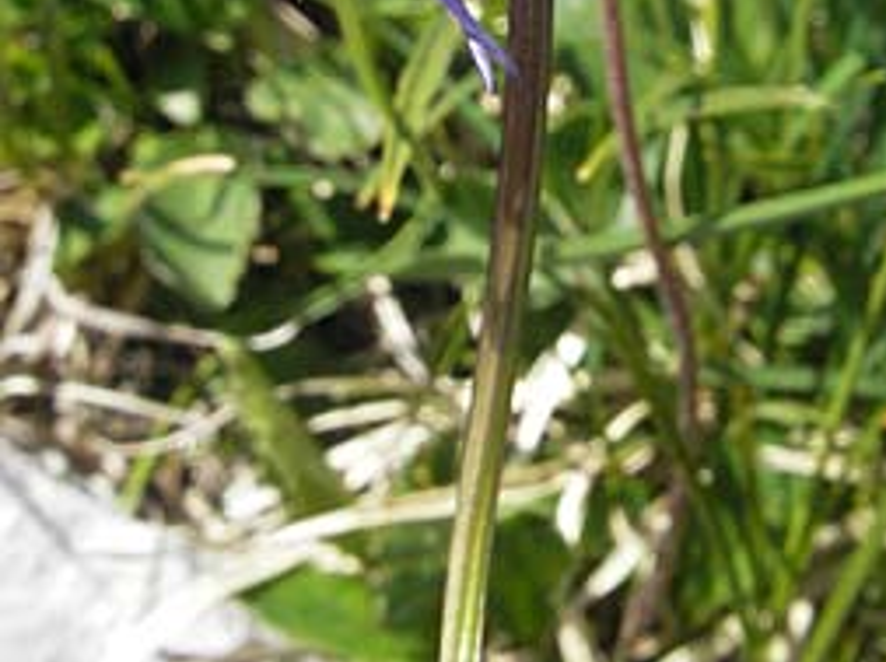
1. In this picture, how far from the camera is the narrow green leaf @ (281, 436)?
Around 188 millimetres
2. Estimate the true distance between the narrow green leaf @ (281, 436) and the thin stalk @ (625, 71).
Around 39 millimetres
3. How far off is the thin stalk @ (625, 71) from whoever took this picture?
Around 159 millimetres
